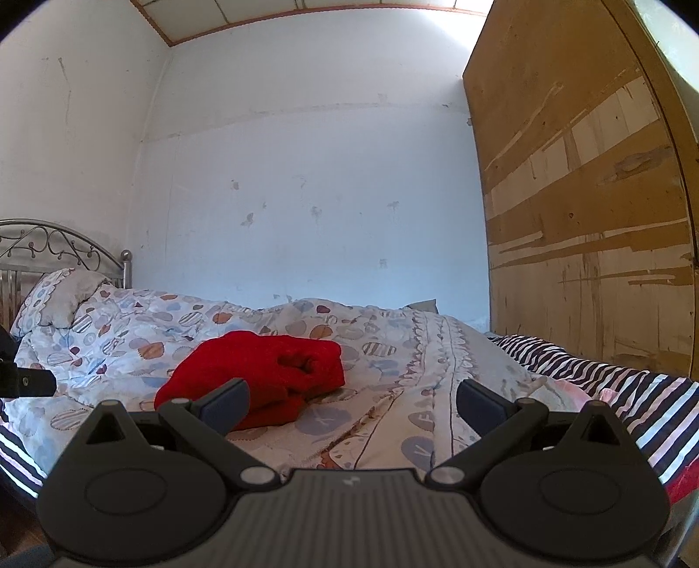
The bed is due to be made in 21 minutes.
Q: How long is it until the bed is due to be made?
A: The bed is due to be made in 21 minutes.
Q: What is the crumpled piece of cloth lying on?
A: The crumpled cloth is lying on the quilt on the bed.
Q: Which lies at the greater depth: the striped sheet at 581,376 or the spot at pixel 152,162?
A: the spot at pixel 152,162
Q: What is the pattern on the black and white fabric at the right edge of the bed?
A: It has a pattern of stripes.
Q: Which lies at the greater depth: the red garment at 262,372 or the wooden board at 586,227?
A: the wooden board
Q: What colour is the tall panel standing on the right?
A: Brown
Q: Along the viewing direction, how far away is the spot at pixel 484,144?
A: 1.6 m
